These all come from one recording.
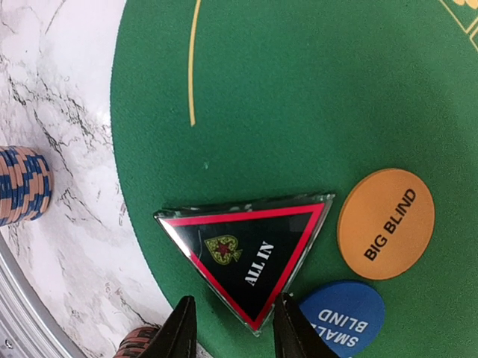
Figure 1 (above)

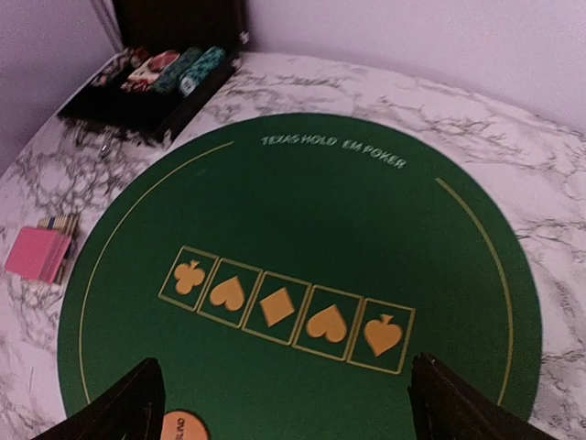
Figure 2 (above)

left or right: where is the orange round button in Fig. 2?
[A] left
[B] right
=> A
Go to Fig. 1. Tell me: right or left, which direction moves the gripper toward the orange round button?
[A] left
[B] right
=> B
